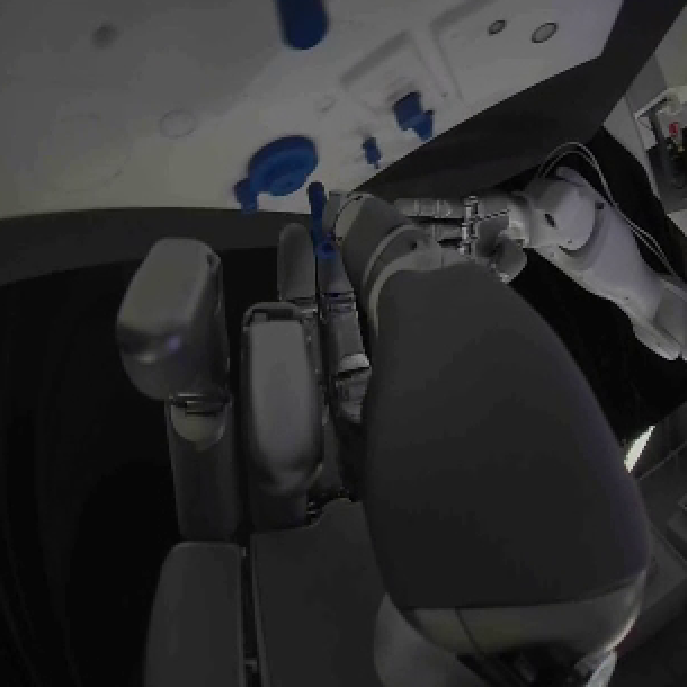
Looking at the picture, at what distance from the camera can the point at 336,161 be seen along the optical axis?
0.28 meters

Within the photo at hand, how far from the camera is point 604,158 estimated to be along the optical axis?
0.85 meters

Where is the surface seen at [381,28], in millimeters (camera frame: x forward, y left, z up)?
(138, -15, 145)

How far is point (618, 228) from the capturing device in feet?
1.00

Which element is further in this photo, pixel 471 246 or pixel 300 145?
pixel 471 246

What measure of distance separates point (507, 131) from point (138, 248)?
0.47 meters

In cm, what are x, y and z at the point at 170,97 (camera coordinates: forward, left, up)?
(12.7, 9.5, 9.7)

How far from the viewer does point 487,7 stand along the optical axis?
0.407 ft

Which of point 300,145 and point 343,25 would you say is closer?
point 343,25

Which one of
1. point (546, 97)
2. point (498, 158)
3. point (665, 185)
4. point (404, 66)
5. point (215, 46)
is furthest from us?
point (665, 185)

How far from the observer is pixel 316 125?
0.21 meters

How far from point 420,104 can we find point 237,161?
147 mm

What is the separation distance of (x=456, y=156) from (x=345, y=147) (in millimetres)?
209

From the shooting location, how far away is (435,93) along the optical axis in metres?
0.21

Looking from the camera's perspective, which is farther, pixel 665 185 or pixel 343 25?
pixel 665 185

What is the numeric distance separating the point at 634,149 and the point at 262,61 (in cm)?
165.6

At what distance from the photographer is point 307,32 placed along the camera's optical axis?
7.7cm

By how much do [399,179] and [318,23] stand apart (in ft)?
1.15

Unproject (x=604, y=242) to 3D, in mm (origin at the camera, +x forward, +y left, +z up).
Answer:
(310, -359, 111)

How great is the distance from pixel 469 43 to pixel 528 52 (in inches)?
2.59

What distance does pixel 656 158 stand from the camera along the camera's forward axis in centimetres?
94.8

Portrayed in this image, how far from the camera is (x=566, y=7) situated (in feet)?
0.39

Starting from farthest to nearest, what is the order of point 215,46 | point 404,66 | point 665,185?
point 665,185, point 404,66, point 215,46
